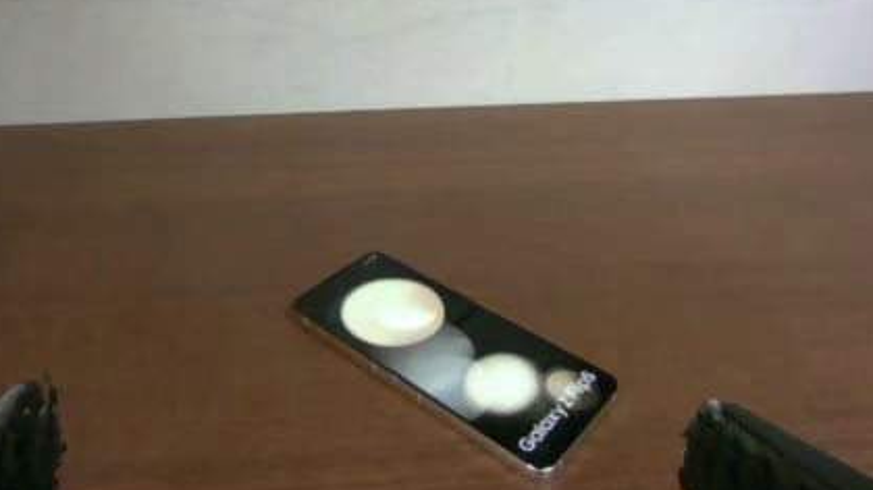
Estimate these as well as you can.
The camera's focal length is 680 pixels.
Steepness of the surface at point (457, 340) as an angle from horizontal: 1 degree
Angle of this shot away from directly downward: 55 degrees
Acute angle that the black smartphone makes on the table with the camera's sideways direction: 40 degrees
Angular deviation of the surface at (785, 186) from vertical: 90 degrees
